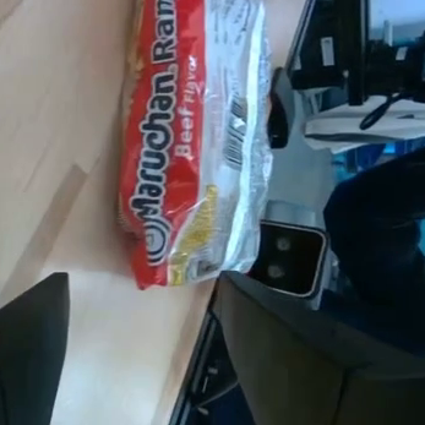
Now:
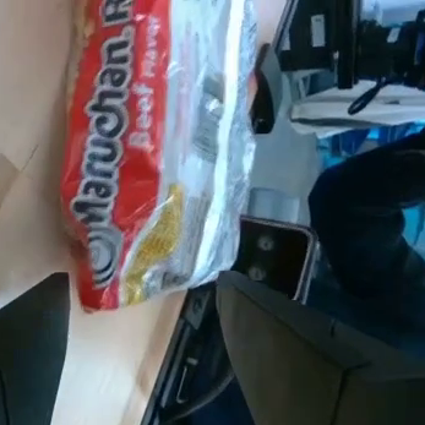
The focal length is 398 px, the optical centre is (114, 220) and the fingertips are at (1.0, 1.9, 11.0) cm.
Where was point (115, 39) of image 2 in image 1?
[162, 74]
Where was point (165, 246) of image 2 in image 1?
[202, 238]
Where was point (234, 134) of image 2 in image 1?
[255, 147]
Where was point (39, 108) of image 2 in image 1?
[101, 127]
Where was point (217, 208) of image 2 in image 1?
[242, 208]
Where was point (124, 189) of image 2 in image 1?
[170, 190]
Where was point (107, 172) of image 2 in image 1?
[157, 176]
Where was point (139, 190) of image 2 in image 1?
[182, 190]
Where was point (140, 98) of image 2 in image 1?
[182, 119]
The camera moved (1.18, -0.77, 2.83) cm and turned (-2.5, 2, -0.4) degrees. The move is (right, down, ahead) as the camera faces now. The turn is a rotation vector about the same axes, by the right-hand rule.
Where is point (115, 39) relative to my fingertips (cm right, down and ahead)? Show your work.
Match in image 1: (162, 74)
Lens distortion: small
Without the rotation = (162, 74) rotated by (2.5, -2, 0.4) degrees = (150, 55)
Parallax in x = 150 - 115 = 35 px
Pixels from centre = 150 - 114 = 36 px
Depth = (focal length × move right - pixels from centre × move ahead) / parallax = (398 × 1.18 - 36 × 2.83) / 35 = (469.64 - 101.88) / 35 = 367.76 / 35 = 10.5 cm
Right of the camera = (x - centre x) × depth / focal length = (115 - 114) × 10.5 / 398 = 0.0 cm
Down from the camera = (y - centre y) × depth / focal length = (39 - 220) × 10.5 / 398 = -4.8 cm
From the fingertips = (right, down, depth) - fingertips = (0.0, -4.8, 10.5) - (1.0, 1.9, 11.0) = (-1.0, -6.7, -0.5) cm
Between the fingers? no
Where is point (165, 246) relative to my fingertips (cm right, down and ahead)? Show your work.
Match in image 1: (202, 238)
Lens distortion: small
Without the rotation = (202, 238) rotated by (2.5, -2, 0.4) degrees = (187, 221)
Parallax in y = 221 - 246 = -25 px
Pixels from centre = 221 - 220 = 1 px
Depth = (focal length × move down - pixels from centre × move ahead) / parallax = (398 × (-0.77) - 1 × 2.83) / (-25) = (-306.46 - 2.83) / (-25) = -309.29 / (-25) = 12.4 cm
Right of the camera = (x - centre x) × depth / focal length = (165 - 114) × 12.4 / 398 = 1.6 cm
Down from the camera = (y - centre y) × depth / focal length = (246 - 220) × 12.4 / 398 = 0.8 cm
From the fingertips = (right, down, depth) - fingertips = (1.6, 0.8, 12.4) - (1.0, 1.9, 11.0) = (0.6, -1.1, 1.4) cm
Between the fingers? no
